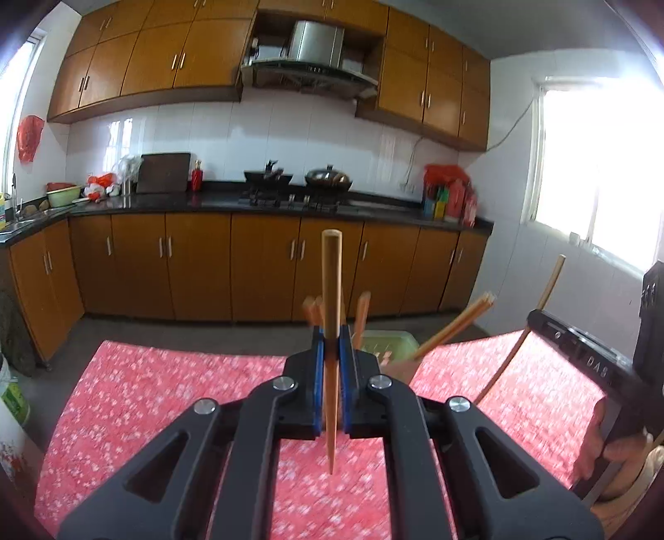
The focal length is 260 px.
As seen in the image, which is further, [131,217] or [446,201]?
[446,201]

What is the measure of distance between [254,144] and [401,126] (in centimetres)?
115.8

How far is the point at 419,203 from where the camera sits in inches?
86.21

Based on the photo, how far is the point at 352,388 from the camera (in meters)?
0.073

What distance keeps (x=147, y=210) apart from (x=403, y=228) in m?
1.543

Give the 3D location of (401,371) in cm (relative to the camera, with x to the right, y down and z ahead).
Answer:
(9.0, 13.0, 30.4)

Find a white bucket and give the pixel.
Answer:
(12,398)

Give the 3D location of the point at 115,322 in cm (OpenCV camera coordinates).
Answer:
(-144.9, 34.1, 122.6)

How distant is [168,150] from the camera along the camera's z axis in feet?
4.763

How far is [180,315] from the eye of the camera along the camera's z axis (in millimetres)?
1376

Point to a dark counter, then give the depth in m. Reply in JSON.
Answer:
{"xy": [207, 204], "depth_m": 1.258}

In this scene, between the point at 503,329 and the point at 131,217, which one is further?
the point at 503,329

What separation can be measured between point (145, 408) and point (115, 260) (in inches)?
52.23

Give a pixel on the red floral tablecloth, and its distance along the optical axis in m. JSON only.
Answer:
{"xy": [166, 394], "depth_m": 0.319}

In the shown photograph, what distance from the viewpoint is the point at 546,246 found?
1320mm

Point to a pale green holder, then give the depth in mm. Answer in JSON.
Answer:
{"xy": [386, 338], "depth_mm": 348}

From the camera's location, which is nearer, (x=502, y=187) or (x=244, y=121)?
(x=244, y=121)

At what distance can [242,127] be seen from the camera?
1563 millimetres

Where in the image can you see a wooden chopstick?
[332, 270]

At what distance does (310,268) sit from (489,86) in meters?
2.315

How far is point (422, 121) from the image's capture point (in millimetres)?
1542

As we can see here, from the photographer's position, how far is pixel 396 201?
6.925 feet
